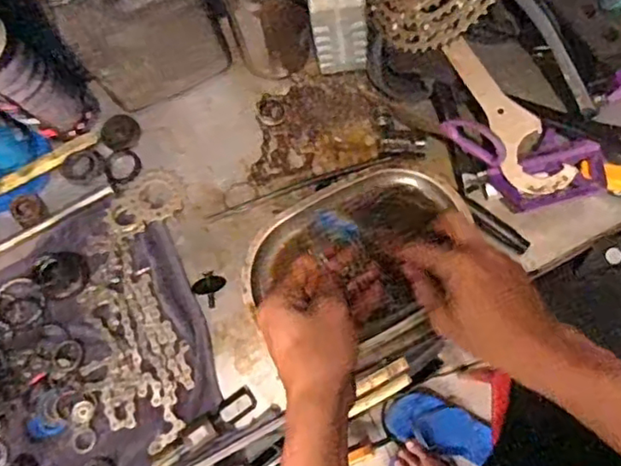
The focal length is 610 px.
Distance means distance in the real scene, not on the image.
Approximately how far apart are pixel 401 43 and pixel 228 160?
0.716ft

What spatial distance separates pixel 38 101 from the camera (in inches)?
23.57

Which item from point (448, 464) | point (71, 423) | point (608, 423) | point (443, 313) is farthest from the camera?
point (448, 464)

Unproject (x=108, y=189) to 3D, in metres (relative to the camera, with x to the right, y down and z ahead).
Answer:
(-0.206, -0.046, 0.657)

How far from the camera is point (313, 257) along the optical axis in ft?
1.71

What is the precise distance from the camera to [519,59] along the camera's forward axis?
641mm

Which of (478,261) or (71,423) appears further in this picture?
(71,423)

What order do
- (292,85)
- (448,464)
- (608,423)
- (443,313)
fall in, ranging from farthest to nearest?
(448,464) > (292,85) > (443,313) > (608,423)

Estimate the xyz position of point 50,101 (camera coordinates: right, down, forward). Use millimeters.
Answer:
(-247, -127, 611)

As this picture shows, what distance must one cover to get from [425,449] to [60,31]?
1.06 metres

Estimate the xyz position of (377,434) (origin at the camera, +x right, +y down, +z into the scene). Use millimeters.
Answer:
(148, 428, 1335)

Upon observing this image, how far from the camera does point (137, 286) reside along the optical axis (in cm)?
61.9

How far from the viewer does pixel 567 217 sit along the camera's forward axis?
59.2 centimetres

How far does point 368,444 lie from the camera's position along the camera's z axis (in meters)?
1.32

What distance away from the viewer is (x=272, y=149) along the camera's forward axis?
0.65m

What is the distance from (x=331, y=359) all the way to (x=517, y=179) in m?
0.26

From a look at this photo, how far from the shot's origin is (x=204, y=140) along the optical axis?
660 mm

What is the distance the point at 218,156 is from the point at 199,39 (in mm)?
122

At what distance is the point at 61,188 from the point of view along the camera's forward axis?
66.3cm

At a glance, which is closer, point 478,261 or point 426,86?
point 478,261

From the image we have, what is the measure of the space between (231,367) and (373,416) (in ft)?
2.76

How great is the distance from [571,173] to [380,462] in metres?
0.94

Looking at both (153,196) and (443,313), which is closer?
(443,313)
